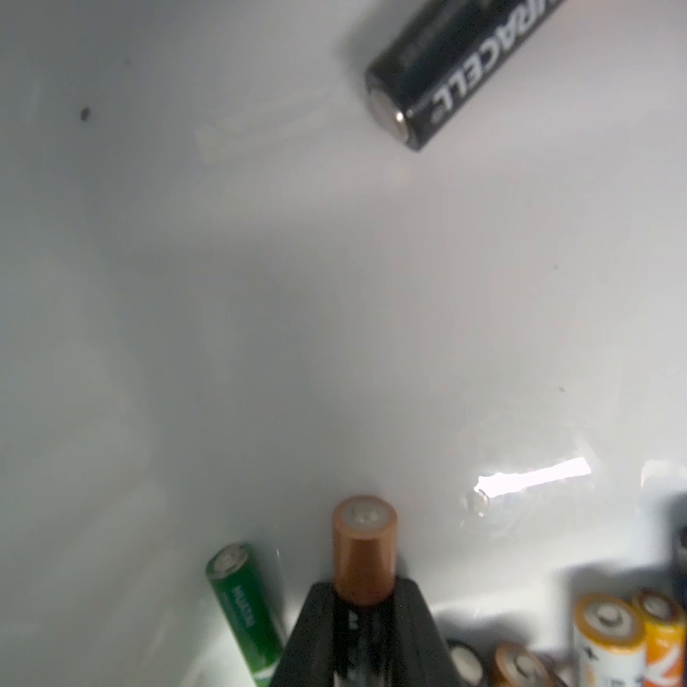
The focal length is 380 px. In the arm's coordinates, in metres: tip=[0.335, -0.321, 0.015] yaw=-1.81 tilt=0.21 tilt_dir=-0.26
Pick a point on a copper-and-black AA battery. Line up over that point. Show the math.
Copper-and-black AA battery: at (364, 518)
Going straight down, the gripper lands at: (364, 580)
Gap right in the image ≈ 0.001 m
Gap up in the image ≈ 0.022 m
Image right, in the arm's axes = (cos(yaw), sin(yaw)) = (cos(-1.81), sin(-1.81)) = (-0.237, -0.972)
Image up, in the arm's axes = (-sin(yaw), cos(yaw)) = (0.972, -0.237)
Move = gap right · image right + gap up · image up = 0.001 · (-0.237, -0.972) + 0.022 · (0.972, -0.237) = (0.021, -0.006) m
New position = tip + move = (0.335, -0.321) + (0.021, -0.006) = (0.356, -0.327) m
Distance to move = √(0.021² + (-0.006)²) = 0.022 m
Lined up to begin with (within 0.02 m)? 0.022 ≥ 0.02, so no
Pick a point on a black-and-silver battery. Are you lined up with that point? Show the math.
Black-and-silver battery: at (460, 36)
Going straight down, the gripper lands at: (364, 580)
Gap right in the image ≈ 0.014 m
Gap up in the image ≈ 0.101 m
Image right, in the arm's axes = (cos(yaw), sin(yaw)) = (cos(-1.81), sin(-1.81)) = (-0.237, -0.972)
Image up, in the arm's axes = (-sin(yaw), cos(yaw)) = (0.972, -0.237)
Move = gap right · image right + gap up · image up = 0.014 · (-0.237, -0.972) + 0.101 · (0.972, -0.237) = (0.095, -0.038) m
New position = tip + move = (0.335, -0.321) + (0.095, -0.038) = (0.430, -0.359) m
Distance to move = √(0.095² + (-0.038)²) = 0.102 m
Lined up (within 0.02 m)? 0.102 ≥ 0.02, so no
